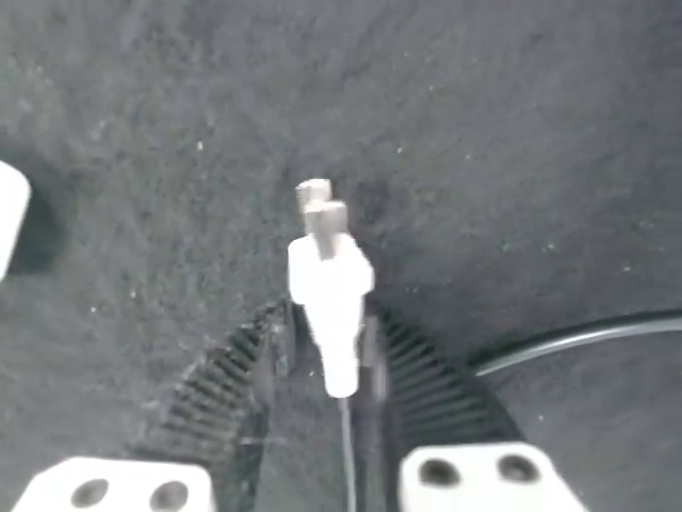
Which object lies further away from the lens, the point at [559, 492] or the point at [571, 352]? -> It would be the point at [571, 352].
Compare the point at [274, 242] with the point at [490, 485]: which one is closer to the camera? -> Pretty sure it's the point at [490, 485].
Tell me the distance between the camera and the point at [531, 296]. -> Somewhere near 11.9 cm.
